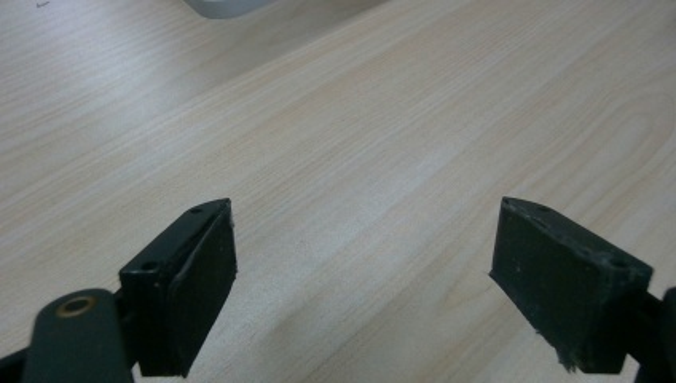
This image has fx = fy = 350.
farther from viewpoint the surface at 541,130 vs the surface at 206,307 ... the surface at 541,130
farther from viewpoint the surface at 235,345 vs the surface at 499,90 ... the surface at 499,90
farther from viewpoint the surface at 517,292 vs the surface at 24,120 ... the surface at 24,120
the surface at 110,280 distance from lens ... 13 centimetres
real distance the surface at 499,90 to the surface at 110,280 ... 21 centimetres
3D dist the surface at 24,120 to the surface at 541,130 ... 27 centimetres
